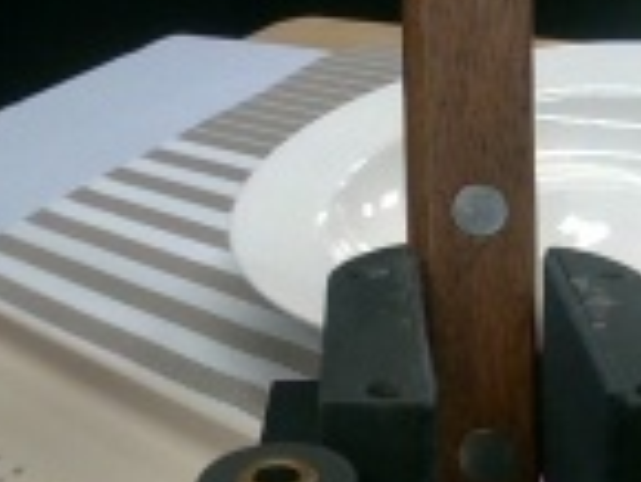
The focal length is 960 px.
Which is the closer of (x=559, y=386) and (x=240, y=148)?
(x=559, y=386)

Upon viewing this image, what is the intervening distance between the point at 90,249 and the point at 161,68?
0.750ft

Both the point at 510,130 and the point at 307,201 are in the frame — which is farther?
the point at 307,201

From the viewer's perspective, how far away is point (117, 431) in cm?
29.0

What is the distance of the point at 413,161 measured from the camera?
3.86 inches

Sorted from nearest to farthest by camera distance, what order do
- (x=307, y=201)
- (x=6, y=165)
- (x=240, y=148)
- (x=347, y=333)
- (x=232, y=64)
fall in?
1. (x=347, y=333)
2. (x=307, y=201)
3. (x=240, y=148)
4. (x=6, y=165)
5. (x=232, y=64)

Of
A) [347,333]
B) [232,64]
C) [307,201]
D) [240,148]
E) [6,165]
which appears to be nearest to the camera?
[347,333]

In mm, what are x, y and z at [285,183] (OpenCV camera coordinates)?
(-12, -20, 352)

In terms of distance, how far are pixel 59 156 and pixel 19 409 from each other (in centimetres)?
22.5

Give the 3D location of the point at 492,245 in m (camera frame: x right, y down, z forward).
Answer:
(0.017, 0.001, 0.094)

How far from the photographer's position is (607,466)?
0.243 ft

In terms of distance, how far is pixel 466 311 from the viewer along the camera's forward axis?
0.093 meters

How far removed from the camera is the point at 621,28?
1545mm

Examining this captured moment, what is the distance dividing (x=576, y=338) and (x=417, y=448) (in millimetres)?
20

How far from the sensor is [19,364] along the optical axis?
33.6cm

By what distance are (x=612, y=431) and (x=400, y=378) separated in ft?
0.057

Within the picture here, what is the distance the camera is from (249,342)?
0.324 meters

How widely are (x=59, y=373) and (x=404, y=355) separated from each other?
0.262 metres

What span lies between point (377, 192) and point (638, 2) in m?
1.319

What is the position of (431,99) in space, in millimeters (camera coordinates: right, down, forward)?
(11, -14, 98)

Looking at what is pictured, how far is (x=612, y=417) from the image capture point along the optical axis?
2.87 inches

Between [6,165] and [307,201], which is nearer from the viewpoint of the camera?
[307,201]

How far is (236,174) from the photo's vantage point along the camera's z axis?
44.6 cm
